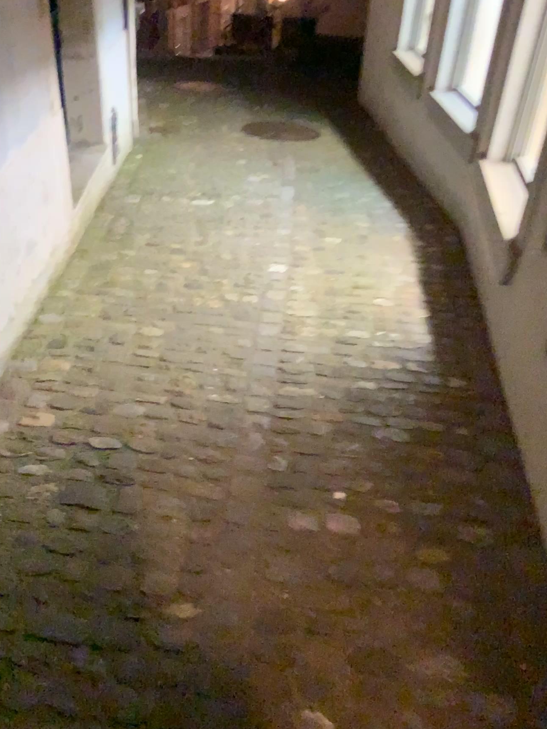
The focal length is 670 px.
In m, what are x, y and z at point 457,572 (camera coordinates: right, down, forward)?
(0.43, 0.49, 1.59)

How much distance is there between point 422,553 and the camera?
1644mm

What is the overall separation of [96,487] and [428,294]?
1.76m

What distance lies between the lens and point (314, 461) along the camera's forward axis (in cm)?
194

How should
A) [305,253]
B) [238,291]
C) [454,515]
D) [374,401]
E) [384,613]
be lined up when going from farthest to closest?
1. [305,253]
2. [238,291]
3. [374,401]
4. [454,515]
5. [384,613]

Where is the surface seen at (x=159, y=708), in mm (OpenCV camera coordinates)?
(-214, 646, 1273)

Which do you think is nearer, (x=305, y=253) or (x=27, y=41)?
(x=27, y=41)

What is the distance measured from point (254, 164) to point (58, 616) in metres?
3.76

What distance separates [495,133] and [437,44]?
1496mm

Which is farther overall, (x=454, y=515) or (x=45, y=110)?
(x=45, y=110)

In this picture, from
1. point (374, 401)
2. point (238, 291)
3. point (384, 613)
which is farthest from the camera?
point (238, 291)

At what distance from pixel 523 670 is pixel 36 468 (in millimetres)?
1277

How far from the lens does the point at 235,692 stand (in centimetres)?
131

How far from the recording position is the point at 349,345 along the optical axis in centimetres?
253

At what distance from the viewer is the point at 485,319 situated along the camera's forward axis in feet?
9.01

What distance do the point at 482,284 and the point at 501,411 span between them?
3.10 ft

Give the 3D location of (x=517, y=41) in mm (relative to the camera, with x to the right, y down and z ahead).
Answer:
(1159, -1537, 3160)

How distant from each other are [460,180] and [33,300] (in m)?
2.60

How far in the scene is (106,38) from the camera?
3862 millimetres

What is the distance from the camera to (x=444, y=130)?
4317 mm

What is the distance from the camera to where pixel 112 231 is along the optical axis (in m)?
3.41

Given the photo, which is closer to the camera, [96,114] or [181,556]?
[181,556]

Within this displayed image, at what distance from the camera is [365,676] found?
4.44 feet
